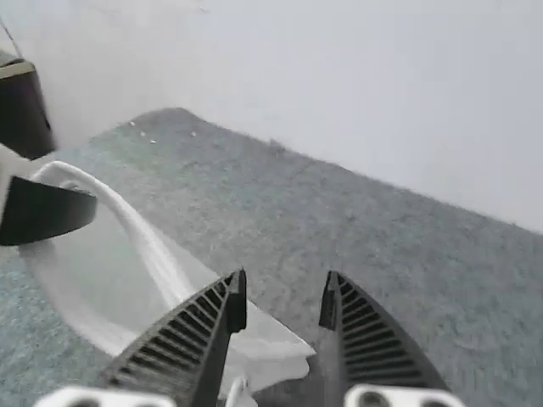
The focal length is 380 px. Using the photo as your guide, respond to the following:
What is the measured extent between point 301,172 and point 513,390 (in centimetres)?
36.1

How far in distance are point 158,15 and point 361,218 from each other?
0.54 metres

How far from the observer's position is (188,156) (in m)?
0.61

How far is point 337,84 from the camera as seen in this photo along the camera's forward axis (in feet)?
1.71

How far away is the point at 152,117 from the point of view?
751mm

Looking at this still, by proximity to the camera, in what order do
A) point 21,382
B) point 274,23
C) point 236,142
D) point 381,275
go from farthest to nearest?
point 236,142 → point 274,23 → point 381,275 → point 21,382

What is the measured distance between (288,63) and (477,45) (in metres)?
0.26

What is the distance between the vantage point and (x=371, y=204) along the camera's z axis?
1.588ft

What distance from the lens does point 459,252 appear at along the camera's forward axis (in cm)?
40.2

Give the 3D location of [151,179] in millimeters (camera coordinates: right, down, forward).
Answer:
(-189, -36, 563)

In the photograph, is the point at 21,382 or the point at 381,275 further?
the point at 381,275

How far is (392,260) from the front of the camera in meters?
0.40

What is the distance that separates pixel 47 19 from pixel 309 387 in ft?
3.72

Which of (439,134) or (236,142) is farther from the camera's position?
(236,142)

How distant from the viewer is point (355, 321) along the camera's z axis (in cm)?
9.7

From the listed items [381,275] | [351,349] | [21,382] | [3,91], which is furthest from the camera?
[3,91]

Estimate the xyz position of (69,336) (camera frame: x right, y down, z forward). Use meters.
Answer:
(-0.189, 0.119, 0.345)

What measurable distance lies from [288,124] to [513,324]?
0.41m

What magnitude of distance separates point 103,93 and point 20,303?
750 mm

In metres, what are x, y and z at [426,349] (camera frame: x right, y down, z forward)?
(0.118, 0.118, 0.310)

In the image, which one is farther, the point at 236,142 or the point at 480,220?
the point at 236,142

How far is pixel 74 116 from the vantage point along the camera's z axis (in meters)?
1.18

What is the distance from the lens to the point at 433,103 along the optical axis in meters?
0.45
